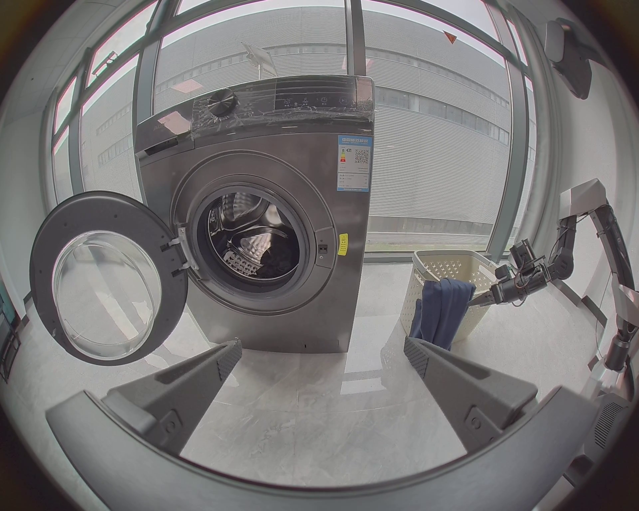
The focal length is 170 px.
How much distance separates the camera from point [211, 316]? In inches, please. 20.9 inches
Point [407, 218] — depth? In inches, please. 47.0 inches
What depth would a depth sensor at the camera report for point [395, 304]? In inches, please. 34.3 inches
